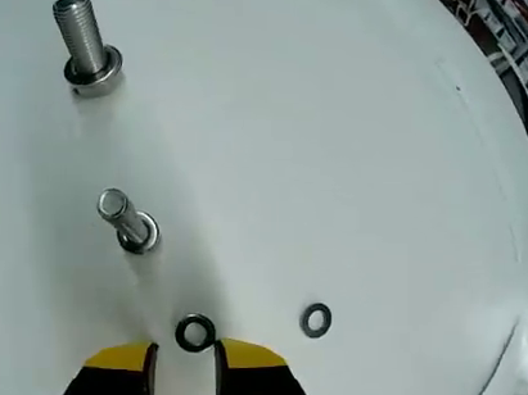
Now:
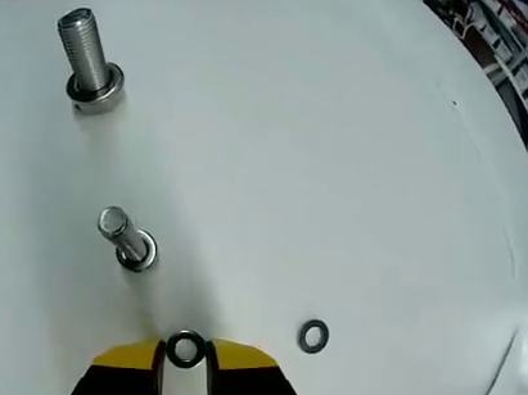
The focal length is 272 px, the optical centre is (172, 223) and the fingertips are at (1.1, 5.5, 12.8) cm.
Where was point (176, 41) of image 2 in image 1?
[173, 25]
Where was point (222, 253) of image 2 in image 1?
[225, 235]
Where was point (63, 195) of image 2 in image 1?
[62, 179]
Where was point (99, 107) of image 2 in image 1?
[97, 89]
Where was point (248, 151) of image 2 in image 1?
[248, 135]
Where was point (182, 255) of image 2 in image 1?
[184, 237]
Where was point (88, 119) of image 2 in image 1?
[86, 103]
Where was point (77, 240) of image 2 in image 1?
[78, 224]
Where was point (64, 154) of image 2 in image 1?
[63, 138]
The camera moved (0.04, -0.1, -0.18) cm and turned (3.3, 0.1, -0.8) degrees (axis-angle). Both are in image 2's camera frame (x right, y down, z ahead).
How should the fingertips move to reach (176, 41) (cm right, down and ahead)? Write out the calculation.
Match in image 1: (173, 25)
Lens distortion: too large to triangulate
Depth by eye ≈ 18.2 cm
Right of the camera ≈ 0.4 cm
Down from the camera ≈ -14.5 cm
Offset = (right, down, depth) - fingertips = (0.4, -14.5, 18.2) - (1.1, 5.5, 12.8) = (-0.7, -20.0, 5.4) cm
Between the fingers? no
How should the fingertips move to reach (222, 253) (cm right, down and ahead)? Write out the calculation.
Match in image 1: (225, 235)
Lens distortion: small
With the camera's turn undone = (225, 235) rotated by (-3.3, -0.1, 0.8) degrees = (224, 251)
Parallax in x = 224 - 222 = 2 px, too small to triangulate
Depth by eye ≈ 13.8 cm
Right of the camera = (x - centre x) · depth / focal length = (222 - 172) · 13.8 / 272 = 2.5 cm
Down from the camera = (y - centre y) · depth / focal length = (253 - 223) · 13.8 / 272 = 1.5 cm
Offset = (right, down, depth) - fingertips = (2.5, 1.5, 13.8) - (1.1, 5.5, 12.8) = (1.4, -4.0, 1.0) cm
Between the fingers? no
